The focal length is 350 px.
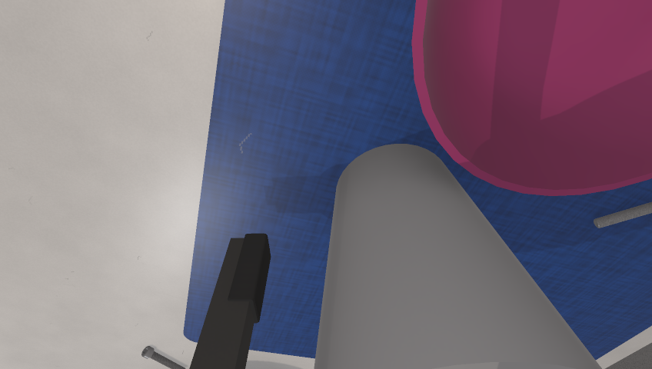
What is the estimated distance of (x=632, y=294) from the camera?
0.228 meters

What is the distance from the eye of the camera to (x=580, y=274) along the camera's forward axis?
0.701ft

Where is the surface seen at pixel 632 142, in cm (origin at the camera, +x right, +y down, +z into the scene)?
(11.4, -1.6, 13.0)

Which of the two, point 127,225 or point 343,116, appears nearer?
point 343,116

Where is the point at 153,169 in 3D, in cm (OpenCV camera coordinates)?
(-7.9, -0.7, 16.1)

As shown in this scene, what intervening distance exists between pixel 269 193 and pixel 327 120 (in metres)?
0.048

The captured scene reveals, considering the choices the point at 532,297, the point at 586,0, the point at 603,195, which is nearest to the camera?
the point at 532,297

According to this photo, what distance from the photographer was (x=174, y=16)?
12.2 cm

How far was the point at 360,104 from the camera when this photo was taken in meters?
0.142

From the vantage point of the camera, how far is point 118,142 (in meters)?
0.152

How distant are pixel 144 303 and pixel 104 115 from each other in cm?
13.5

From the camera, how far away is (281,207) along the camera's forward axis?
0.176m

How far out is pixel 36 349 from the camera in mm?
259

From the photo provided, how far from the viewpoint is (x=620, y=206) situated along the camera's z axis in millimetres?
179

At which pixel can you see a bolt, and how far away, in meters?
(160, 358), 0.261 meters

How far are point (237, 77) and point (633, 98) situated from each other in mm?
149

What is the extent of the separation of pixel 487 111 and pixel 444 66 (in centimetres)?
2.9

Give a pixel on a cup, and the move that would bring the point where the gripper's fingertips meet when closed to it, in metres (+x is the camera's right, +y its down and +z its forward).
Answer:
(429, 278), offset (0.023, -0.001, -0.056)

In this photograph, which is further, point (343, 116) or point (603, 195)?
point (603, 195)
